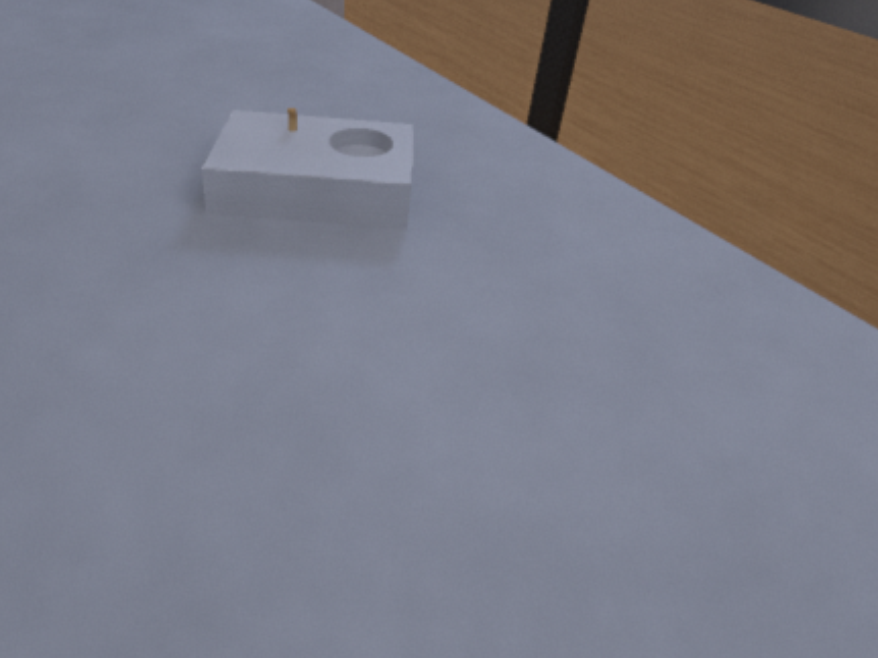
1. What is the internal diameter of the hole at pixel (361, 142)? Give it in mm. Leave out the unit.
35
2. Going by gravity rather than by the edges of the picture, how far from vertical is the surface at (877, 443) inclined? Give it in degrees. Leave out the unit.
90
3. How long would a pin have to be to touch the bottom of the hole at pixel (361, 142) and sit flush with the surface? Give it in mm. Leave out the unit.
10
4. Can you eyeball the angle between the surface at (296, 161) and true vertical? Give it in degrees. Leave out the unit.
90
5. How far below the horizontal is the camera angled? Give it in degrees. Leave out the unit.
41
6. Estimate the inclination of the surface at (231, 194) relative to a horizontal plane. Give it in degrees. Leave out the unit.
90
